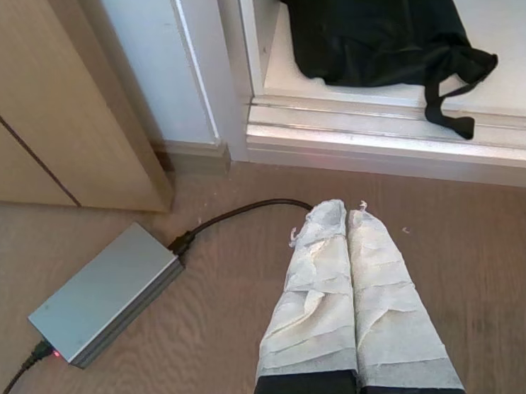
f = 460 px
### What's the grey power adapter located at (88, 312)'s width? In m, please. Roughly is fine.
0.11 m

### What is the true length of the grey power adapter located at (88, 312), not its size in pixels? In m, please. Roughly is fine.
0.22 m

### Which of the grey power adapter located at (88, 312) or the black bag is the shorter distance from the camera?
the grey power adapter

